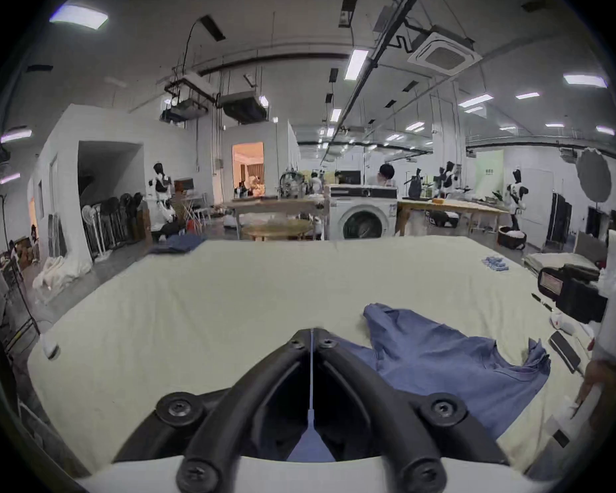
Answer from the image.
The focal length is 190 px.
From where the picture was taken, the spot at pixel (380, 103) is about 7042 mm away.
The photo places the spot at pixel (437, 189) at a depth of 4514 mm.
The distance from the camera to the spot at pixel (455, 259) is 722 mm.
